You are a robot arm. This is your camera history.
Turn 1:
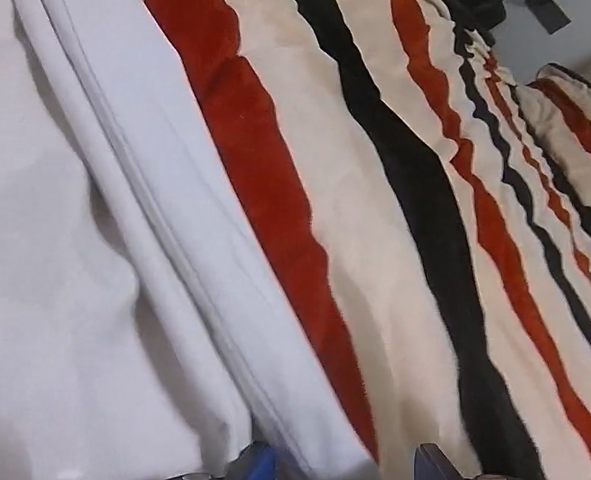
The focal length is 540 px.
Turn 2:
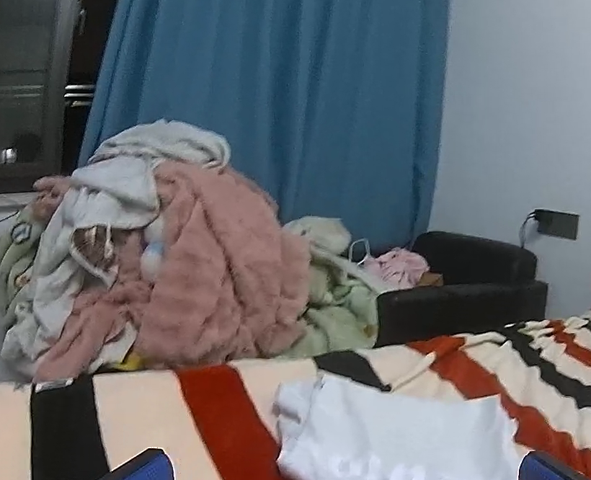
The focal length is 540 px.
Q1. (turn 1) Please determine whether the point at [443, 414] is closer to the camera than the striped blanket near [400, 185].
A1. Yes.

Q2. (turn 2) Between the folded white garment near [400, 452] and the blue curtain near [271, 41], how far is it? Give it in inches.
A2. 66.2

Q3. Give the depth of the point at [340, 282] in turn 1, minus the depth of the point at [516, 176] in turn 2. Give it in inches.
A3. -63.9

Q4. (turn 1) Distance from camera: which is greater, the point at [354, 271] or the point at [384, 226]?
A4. point at [384, 226]

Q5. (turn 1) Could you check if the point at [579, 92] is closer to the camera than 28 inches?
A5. No.

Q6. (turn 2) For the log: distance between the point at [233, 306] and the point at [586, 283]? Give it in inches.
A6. 45.6

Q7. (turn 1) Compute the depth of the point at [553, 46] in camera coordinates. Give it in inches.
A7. 59.6

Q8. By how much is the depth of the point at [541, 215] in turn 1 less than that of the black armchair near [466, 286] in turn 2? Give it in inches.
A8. 32.1

